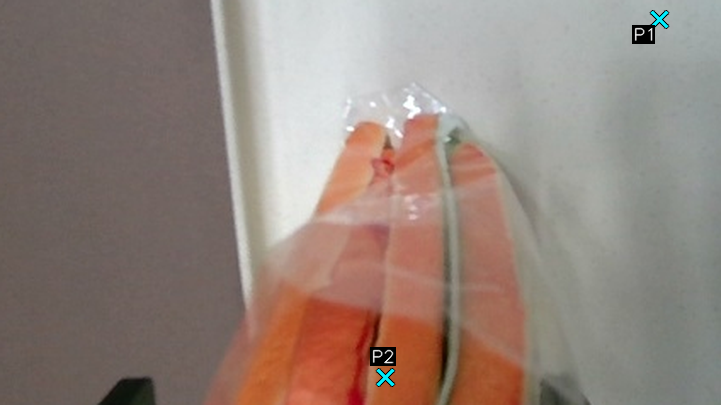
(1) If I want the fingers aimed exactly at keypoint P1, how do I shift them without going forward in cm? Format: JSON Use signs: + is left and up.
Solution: {"left_cm": -8.2, "up_cm": 8.7}
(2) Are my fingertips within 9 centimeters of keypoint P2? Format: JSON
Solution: {"answer": true}
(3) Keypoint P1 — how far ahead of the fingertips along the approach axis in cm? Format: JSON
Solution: {"answer_cm": 3.6}
